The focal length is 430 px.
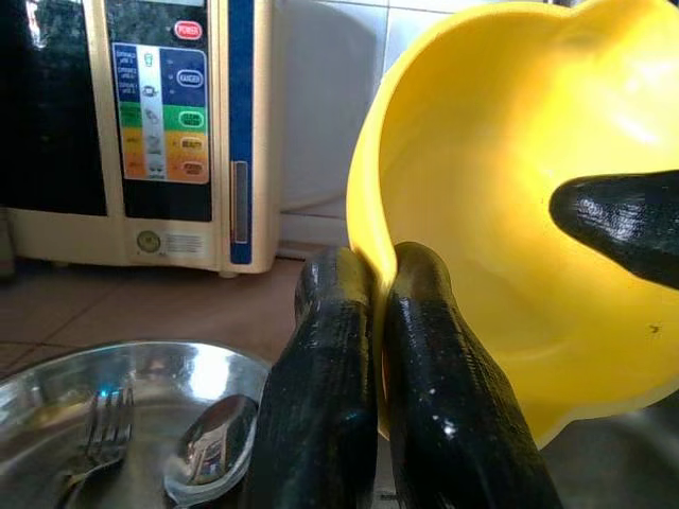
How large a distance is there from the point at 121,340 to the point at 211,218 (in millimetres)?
144

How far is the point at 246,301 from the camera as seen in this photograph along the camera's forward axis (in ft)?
1.211

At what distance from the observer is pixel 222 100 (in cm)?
32.8

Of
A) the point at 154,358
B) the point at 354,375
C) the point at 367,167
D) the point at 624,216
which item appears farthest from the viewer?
the point at 154,358

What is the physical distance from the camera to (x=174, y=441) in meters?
0.210

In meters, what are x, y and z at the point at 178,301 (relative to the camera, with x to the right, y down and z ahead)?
(-0.135, 0.040, 0.357)

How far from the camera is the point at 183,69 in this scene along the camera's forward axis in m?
0.319

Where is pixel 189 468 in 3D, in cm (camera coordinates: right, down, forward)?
(-6.8, 9.7, 19.2)

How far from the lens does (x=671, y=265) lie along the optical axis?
0.386 feet

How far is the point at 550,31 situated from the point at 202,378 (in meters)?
0.224

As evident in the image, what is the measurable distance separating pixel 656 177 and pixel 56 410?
0.866ft

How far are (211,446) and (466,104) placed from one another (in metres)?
0.186

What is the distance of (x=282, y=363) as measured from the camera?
6.5 cm

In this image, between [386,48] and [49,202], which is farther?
[386,48]

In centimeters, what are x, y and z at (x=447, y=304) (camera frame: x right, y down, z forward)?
(1.9, 0.9, 7.5)

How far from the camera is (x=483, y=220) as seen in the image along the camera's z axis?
16.3 centimetres

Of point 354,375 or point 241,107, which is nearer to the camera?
point 354,375

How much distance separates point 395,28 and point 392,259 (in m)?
0.456

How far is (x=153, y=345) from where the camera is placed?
238 millimetres

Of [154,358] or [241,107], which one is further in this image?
[241,107]

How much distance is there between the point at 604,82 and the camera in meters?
0.152

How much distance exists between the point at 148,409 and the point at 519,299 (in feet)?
0.625

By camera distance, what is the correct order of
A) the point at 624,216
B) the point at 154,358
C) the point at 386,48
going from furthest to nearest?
1. the point at 386,48
2. the point at 154,358
3. the point at 624,216
